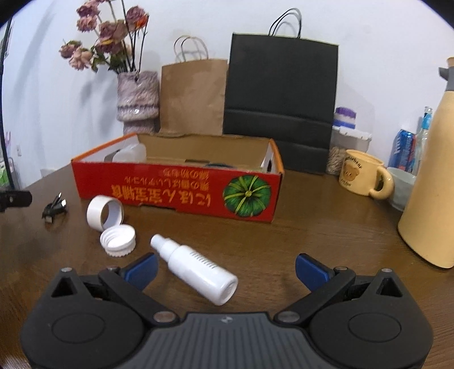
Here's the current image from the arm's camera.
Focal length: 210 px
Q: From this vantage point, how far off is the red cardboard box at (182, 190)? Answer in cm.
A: 26.8 centimeters
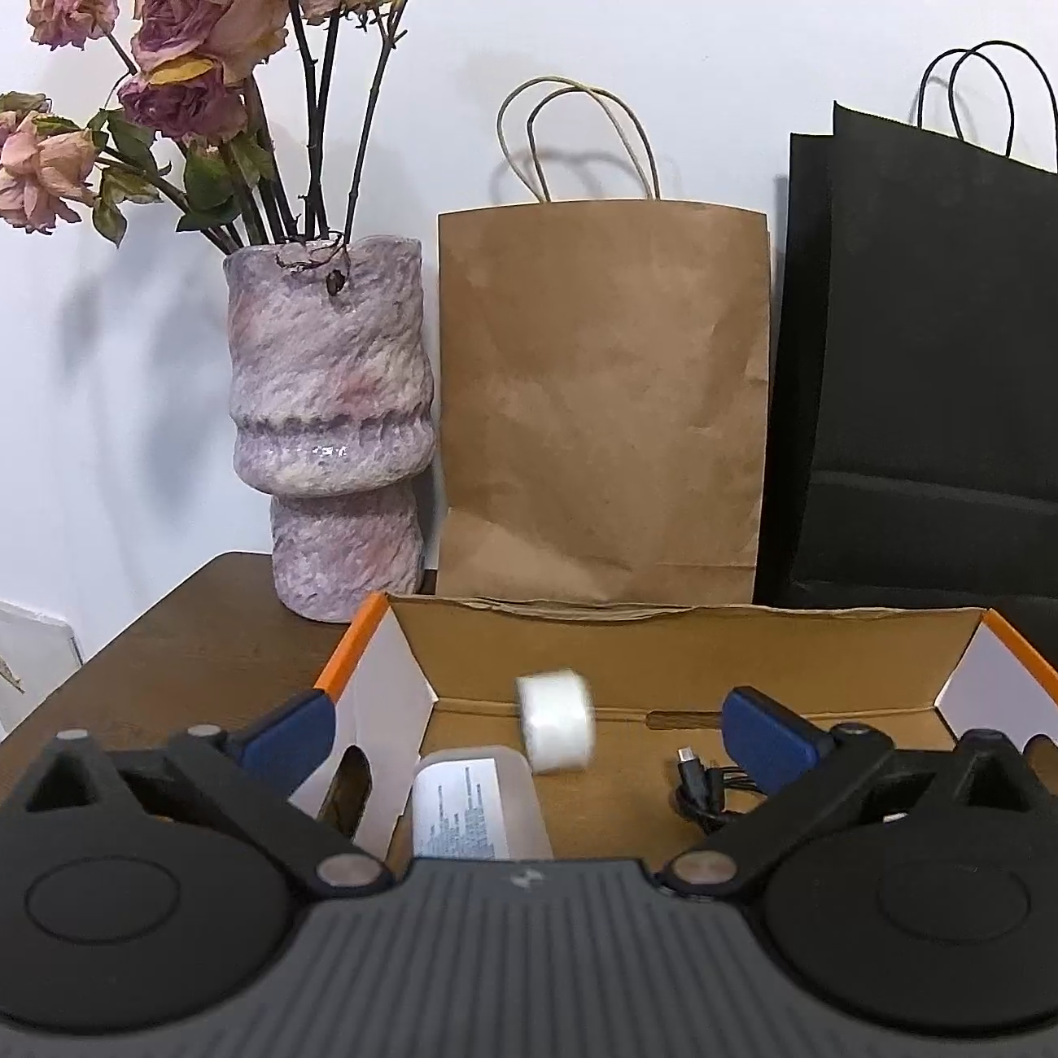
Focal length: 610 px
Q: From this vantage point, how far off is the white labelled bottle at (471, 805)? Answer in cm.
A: 17.2 centimeters
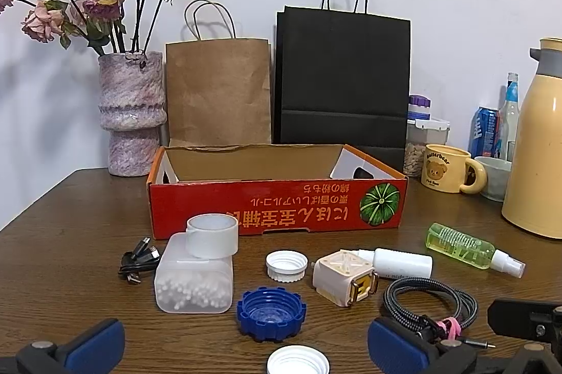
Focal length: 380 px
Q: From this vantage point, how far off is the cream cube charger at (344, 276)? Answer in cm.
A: 31.8 centimeters
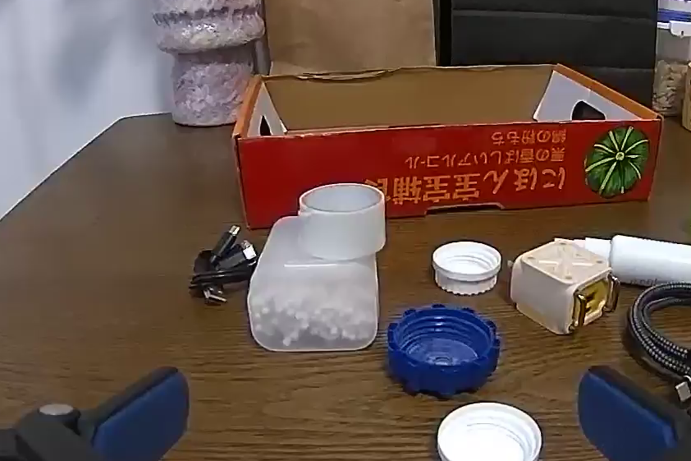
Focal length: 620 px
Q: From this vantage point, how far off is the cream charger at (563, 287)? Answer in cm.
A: 30.5 centimeters
